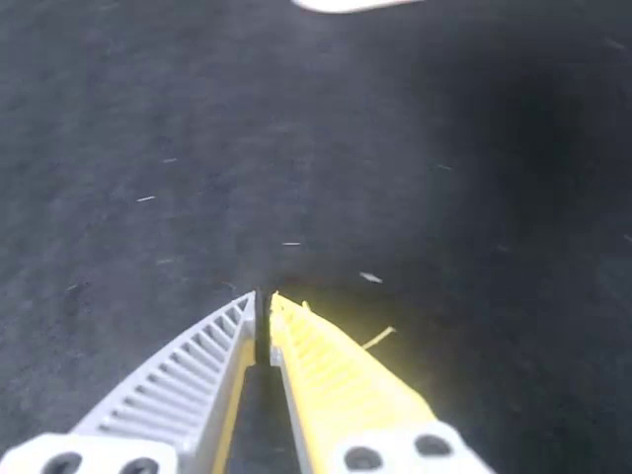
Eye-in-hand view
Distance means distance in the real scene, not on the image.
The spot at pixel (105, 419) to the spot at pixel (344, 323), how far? My estimate is 75 mm.
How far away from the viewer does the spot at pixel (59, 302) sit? Its depth is about 135 mm.
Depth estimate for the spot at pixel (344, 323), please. 137 mm or so.
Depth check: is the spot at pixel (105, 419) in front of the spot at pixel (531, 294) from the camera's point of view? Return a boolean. true
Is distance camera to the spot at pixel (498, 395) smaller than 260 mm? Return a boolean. true
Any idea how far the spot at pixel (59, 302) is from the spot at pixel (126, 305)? Looks like 20 mm.
